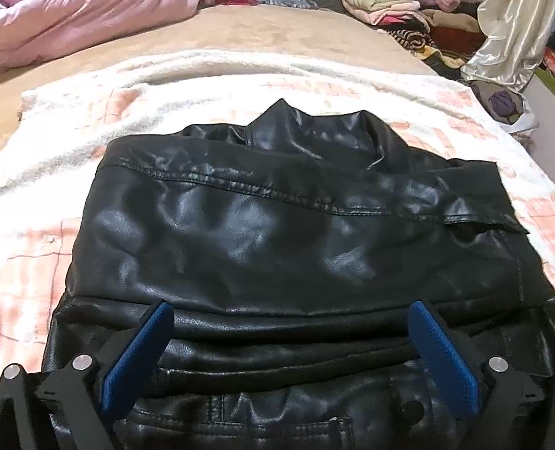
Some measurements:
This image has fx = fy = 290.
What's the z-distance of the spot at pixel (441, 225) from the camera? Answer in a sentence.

Along the camera's viewing axis, the spot at pixel (441, 225) is 22.3 cm out.

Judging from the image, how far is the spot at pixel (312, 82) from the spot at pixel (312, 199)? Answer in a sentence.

Going straight from the spot at pixel (312, 82) to the spot at pixel (312, 199) covers 33.9 cm.

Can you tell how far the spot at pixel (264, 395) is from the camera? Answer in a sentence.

In this image, the depth of the spot at pixel (264, 395) is roughly 14.3 cm.

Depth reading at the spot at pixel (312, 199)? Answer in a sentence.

Along the camera's viewing axis, the spot at pixel (312, 199) is 22.2 cm out.

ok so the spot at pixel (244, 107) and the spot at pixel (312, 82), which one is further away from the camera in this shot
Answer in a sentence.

When the spot at pixel (244, 107) and the spot at pixel (312, 82) are compared by camera distance, the farther is the spot at pixel (312, 82).

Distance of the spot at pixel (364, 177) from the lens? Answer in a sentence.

In this image, the depth of the spot at pixel (364, 177) is roughly 24.0 cm.

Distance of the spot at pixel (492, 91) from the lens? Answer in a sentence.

From the viewpoint of this photo, the spot at pixel (492, 91) is 113.4 cm away.

